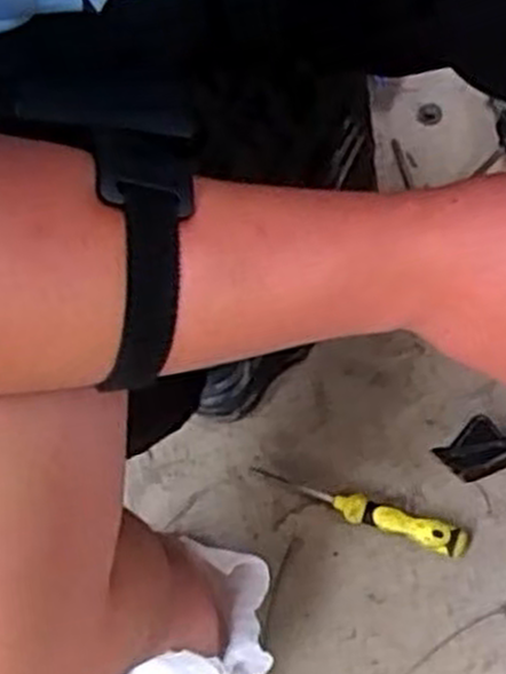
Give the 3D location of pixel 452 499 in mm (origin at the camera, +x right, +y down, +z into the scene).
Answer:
(192, 156, 850)

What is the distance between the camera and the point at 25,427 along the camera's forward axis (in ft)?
1.162

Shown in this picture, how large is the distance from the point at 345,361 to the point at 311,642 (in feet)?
0.918

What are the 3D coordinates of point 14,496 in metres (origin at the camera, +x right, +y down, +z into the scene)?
(-0.088, 0.059, 0.340)

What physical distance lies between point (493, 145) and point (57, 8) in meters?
0.681

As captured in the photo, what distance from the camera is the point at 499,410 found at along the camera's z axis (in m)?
0.868

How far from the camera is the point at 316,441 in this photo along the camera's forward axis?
2.935 feet

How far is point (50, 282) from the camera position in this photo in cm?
30.4

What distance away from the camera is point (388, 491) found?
0.858 metres

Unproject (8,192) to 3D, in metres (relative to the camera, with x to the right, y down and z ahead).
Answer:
(-0.078, -0.046, 0.303)

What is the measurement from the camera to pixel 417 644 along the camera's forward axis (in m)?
0.802

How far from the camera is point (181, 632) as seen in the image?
2.282ft

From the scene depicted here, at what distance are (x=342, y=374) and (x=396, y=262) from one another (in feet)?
1.796

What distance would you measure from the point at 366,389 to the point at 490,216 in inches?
20.91

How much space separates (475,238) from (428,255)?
0.073 ft

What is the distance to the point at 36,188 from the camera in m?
0.311

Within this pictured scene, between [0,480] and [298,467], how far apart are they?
56.9 cm

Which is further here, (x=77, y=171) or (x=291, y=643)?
(x=291, y=643)

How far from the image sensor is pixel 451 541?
2.645 feet

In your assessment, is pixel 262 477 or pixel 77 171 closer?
pixel 77 171
